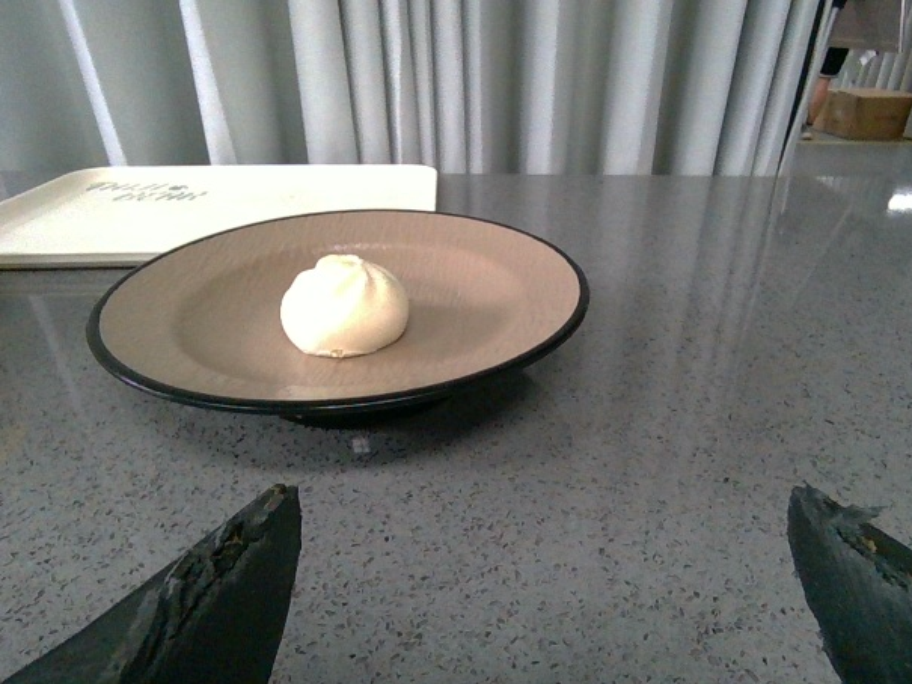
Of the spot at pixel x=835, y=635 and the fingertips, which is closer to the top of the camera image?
The fingertips
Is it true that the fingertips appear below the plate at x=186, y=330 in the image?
Yep
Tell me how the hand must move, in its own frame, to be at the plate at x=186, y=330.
Left by 0.142 m, down by 0.050 m and forward by 0.166 m
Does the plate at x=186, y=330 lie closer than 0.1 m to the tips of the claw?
Nope
